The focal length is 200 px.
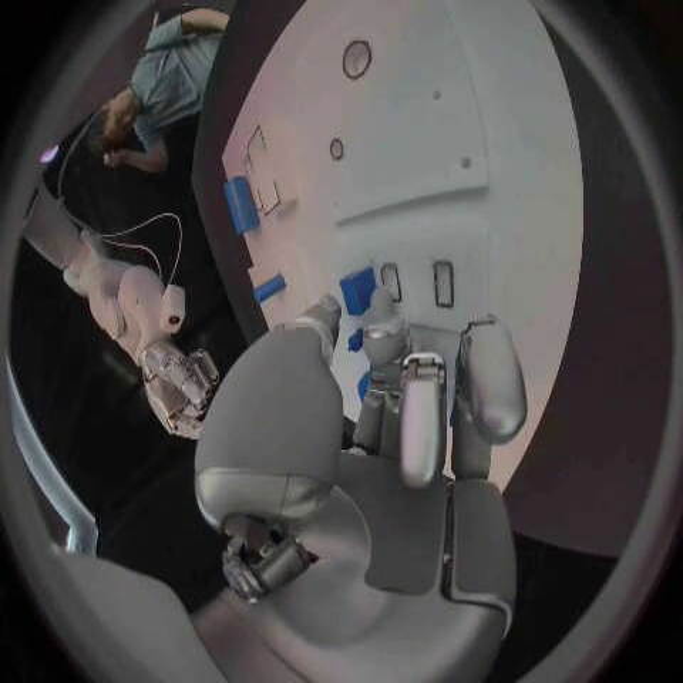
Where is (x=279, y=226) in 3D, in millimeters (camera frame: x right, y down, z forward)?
(-75, -106, 204)

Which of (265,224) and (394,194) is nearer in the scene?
(394,194)

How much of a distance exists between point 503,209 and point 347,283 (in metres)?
0.099

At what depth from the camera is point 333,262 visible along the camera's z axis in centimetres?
16.7

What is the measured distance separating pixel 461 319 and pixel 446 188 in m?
0.062

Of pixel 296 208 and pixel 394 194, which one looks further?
pixel 296 208

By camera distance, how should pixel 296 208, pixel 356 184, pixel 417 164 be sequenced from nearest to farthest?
pixel 417 164
pixel 356 184
pixel 296 208

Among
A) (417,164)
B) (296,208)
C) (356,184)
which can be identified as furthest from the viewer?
(296,208)

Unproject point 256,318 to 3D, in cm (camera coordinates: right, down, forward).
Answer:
(-19.5, -4.2, 41.0)

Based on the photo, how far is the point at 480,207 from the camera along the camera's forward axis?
7.7 centimetres

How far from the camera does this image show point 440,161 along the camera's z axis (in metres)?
0.075

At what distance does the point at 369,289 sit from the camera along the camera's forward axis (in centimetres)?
13.6

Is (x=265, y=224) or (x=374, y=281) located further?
(x=265, y=224)

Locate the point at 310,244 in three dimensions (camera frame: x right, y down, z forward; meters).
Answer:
(-0.032, -0.076, 0.179)

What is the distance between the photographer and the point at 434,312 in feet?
0.385

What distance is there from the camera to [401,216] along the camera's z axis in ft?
0.361

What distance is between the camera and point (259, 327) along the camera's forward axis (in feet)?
1.397

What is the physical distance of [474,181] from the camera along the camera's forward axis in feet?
0.226

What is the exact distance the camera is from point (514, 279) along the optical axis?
7.8 cm

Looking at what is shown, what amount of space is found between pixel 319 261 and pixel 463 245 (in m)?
0.129

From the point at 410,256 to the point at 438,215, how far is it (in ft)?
0.090

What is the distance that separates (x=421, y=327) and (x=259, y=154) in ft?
0.655

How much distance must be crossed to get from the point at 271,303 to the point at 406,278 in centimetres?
23.3
